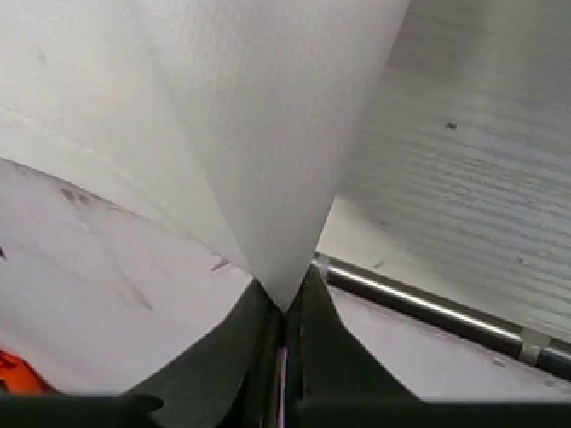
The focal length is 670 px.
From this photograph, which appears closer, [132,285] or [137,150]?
[137,150]

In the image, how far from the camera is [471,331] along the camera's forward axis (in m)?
0.188

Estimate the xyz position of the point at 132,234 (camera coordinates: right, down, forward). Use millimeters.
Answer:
(-56, 8, 251)

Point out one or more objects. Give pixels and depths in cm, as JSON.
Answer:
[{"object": "cloth", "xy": [152, 11], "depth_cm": 10.2}]

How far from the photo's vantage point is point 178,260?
0.817ft

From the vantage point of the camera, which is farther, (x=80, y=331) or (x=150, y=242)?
(x=80, y=331)

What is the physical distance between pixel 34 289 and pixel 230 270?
0.201 meters

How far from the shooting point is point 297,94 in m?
0.105

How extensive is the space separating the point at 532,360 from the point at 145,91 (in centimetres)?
12.6

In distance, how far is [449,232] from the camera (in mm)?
161

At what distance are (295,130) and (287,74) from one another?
0.41 inches

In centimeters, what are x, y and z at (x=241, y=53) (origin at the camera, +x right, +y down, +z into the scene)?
(-0.7, -2.4, 10.1)

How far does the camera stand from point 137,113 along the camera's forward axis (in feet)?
0.476

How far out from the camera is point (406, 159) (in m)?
0.147

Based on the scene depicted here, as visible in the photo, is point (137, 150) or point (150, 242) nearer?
point (137, 150)

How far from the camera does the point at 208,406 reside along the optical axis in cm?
7.4

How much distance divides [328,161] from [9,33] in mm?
79

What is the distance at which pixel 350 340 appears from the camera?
0.327 feet
